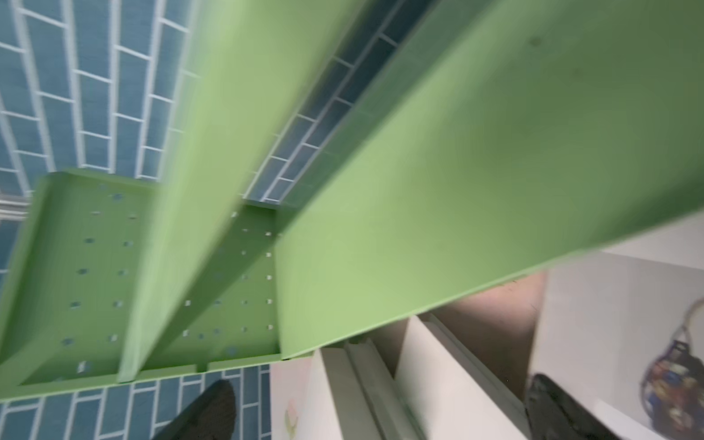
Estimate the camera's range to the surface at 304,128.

58.5 centimetres

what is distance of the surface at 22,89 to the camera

45.3 centimetres

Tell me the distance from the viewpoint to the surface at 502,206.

16.0 centimetres

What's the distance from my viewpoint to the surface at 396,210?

23.2 centimetres

